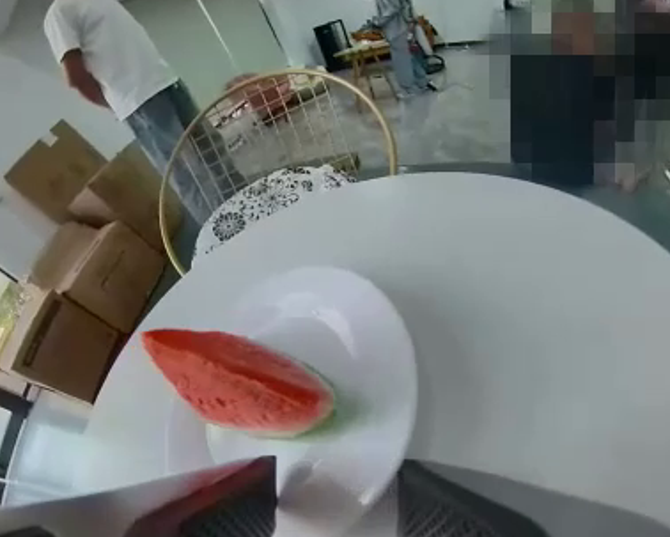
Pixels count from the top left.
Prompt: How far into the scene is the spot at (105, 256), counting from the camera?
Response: Maybe 1320 mm.

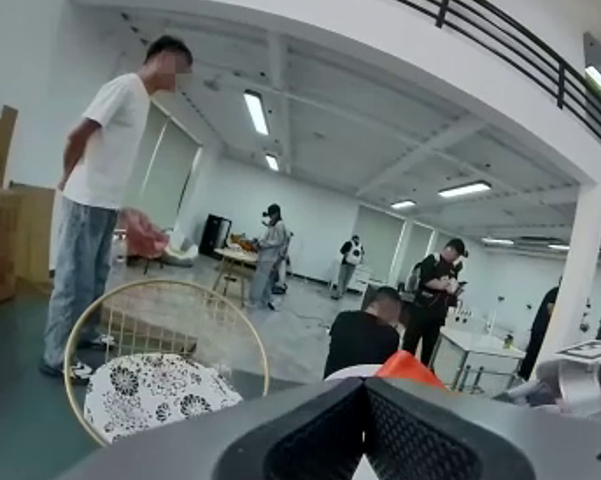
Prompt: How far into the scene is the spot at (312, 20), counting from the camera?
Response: Maybe 1522 mm.

